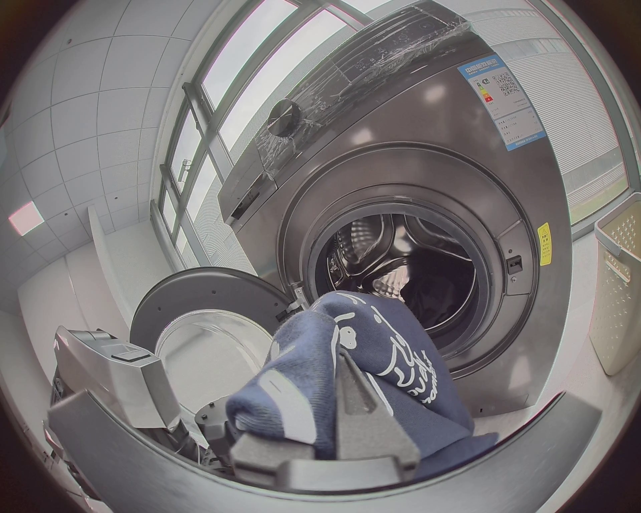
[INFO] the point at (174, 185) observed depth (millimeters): 2158
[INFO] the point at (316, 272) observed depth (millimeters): 332
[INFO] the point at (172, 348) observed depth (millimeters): 262
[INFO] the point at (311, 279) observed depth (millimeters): 344
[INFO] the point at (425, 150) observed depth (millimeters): 165
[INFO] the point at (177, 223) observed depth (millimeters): 2560
